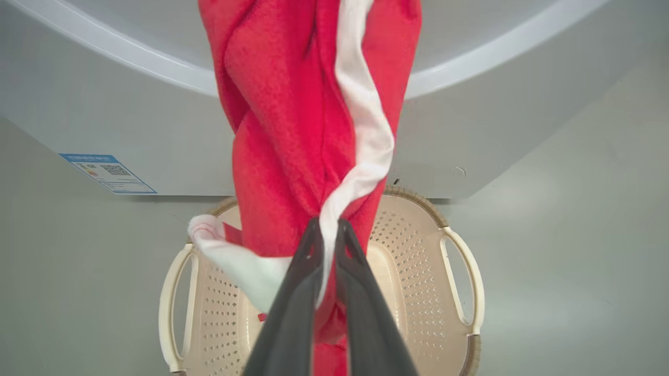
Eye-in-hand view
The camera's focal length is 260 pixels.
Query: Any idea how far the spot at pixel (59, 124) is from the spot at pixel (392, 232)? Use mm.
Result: 370 mm
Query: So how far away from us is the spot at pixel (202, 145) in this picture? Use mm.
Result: 274 mm
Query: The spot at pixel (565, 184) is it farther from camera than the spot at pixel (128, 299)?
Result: Yes
